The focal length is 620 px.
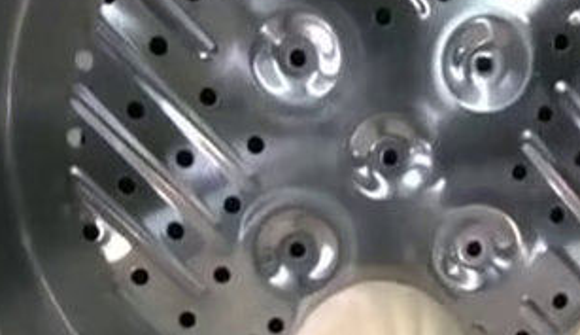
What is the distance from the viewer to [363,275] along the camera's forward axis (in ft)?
0.82

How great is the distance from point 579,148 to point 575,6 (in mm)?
56

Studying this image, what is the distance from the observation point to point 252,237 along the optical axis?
25.0 cm

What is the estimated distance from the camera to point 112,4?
239mm

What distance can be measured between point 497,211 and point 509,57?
0.06m

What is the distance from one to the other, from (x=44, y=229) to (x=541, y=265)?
196 mm

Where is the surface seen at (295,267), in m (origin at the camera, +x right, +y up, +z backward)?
(0.003, -0.041, -0.251)

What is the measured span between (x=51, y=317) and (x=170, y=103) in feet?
0.30

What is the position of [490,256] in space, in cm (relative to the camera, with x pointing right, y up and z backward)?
(8.3, -3.7, -24.7)

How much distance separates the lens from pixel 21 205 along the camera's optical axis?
0.771 ft

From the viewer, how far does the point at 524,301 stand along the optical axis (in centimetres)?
24.8

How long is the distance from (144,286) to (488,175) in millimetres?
145

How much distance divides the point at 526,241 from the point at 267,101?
0.392 feet

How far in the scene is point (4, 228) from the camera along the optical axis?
22.7 cm

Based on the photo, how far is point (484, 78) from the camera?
0.24 metres

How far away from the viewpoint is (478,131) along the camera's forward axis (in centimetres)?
24.2

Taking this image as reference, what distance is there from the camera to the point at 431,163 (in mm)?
244

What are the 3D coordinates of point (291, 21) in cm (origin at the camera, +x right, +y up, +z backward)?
(0.2, 5.3, -23.9)
